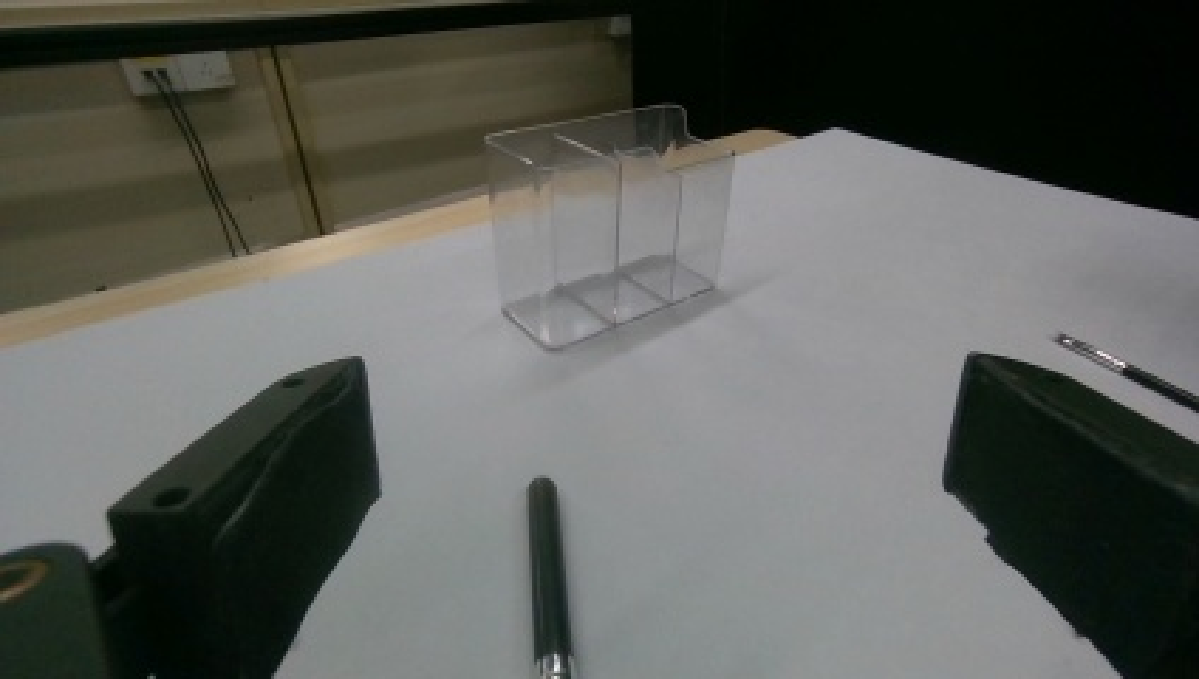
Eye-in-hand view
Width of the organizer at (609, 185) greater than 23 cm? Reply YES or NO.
NO

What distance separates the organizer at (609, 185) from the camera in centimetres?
29.4 cm

